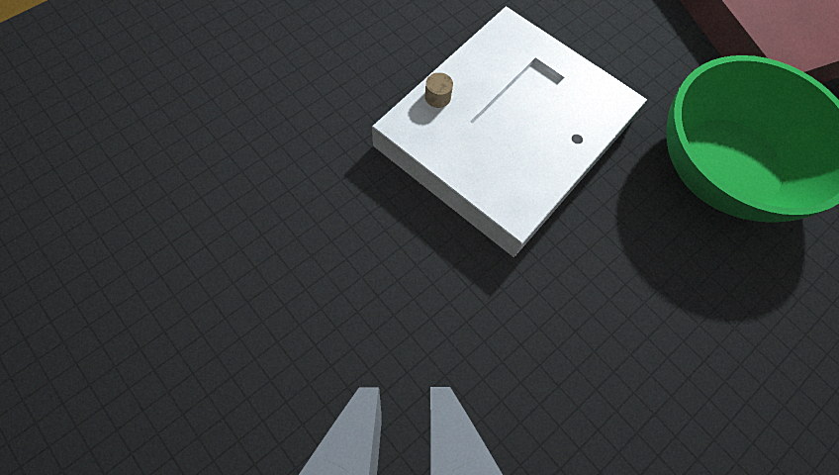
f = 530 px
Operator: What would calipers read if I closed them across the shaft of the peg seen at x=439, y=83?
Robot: 1.5 centimeters.
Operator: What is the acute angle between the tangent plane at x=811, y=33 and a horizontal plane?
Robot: 0°.
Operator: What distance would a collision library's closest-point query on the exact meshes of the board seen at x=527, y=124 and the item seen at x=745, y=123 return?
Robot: 1.4 centimeters.
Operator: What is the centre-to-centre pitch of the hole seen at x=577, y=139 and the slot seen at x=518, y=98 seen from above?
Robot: 4.0 centimeters.
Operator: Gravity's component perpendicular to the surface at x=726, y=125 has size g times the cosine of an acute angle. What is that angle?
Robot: 1°.
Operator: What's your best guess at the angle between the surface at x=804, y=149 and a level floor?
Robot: 55°.
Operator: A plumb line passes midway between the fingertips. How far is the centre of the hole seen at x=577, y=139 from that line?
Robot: 17.4 centimeters.
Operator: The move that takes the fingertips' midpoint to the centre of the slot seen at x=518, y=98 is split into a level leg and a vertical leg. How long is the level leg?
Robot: 18.3 centimeters.
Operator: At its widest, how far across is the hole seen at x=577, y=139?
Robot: 0.6 centimeters.
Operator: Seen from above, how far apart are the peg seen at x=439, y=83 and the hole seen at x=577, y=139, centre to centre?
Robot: 7.9 centimeters.
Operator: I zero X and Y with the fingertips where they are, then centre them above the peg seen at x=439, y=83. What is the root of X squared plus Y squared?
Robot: 17.3 centimeters.
